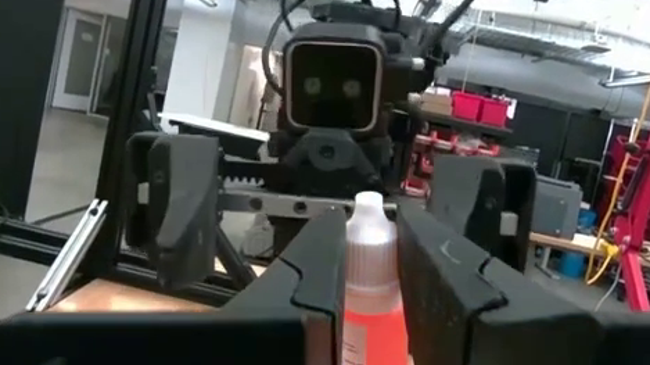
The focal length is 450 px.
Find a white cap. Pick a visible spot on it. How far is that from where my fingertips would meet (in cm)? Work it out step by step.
Where the fingertips would meet: at (369, 216), depth ≈ 10.9 cm
White cap: at (373, 279), depth ≈ 10.3 cm
Forward = object depth - fingertip depth = 10.3 - 10.9 = -0.6 cm
Right of the fingertips ≈ 0.0 cm
Down from the fingertips ≈ 1.4 cm
Total distance = sqrt(forward^2 + right^2 + down^2) = sqrt((-0.6)^2 + 0.0^2 + 1.4^2) = 1.5 cm
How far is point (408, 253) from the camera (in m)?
0.088
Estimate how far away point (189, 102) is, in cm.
494.3
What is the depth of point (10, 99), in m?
2.631
